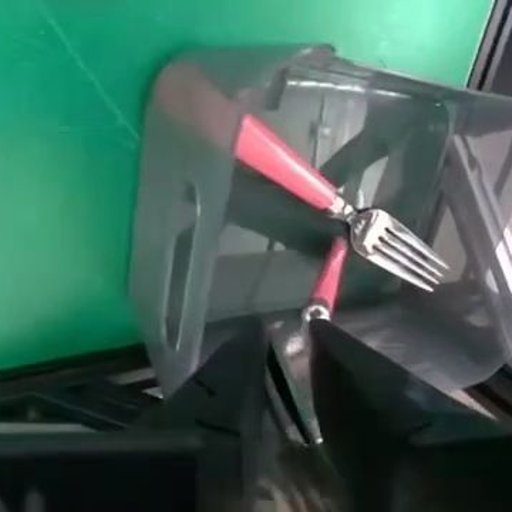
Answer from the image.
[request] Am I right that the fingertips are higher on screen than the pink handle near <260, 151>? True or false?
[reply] False.
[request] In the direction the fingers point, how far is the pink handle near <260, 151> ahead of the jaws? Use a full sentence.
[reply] Counting only the direction the gripper points, the pink handle near <260, 151> is ahead of the jaw tips by 9.2 centimeters.
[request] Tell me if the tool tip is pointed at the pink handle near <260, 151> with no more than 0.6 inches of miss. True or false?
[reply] false
